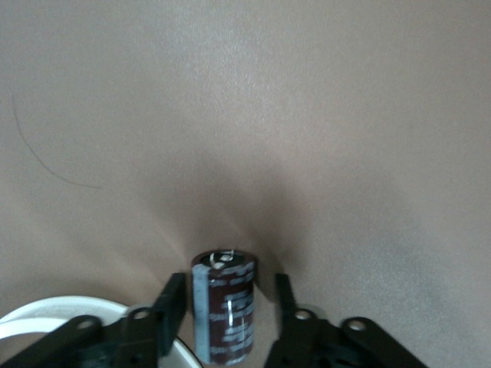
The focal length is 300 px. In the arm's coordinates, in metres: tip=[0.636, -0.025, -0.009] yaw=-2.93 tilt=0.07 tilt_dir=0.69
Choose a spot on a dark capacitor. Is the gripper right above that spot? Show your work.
Dark capacitor: at (223, 307)
Going straight down, the gripper lands at: (229, 299)
Gap right in the image ≈ 0.001 m
Gap up in the image ≈ 0.011 m (as if seen from straight overhead; perspective puts the point's pixel below the landing spot)
Image right, in the arm's axes = (cos(yaw), sin(yaw)) = (cos(-2.93), sin(-2.93)) = (-0.978, -0.210)
Image up, in the arm's axes = (-sin(yaw), cos(yaw)) = (0.210, -0.978)
Move = gap right × image right + gap up × image up = 0.001 × (-0.978, -0.210) + 0.011 × (0.210, -0.978) = (0.001, -0.011) m
Goal = tip + move = (0.636, -0.025) + (0.001, -0.011) = (0.637, -0.036) m
Distance to move = √(0.001² + (-0.011)²) = 0.011 m
Lined up (within 0.02 m)? 0.011 < 0.02, so yes
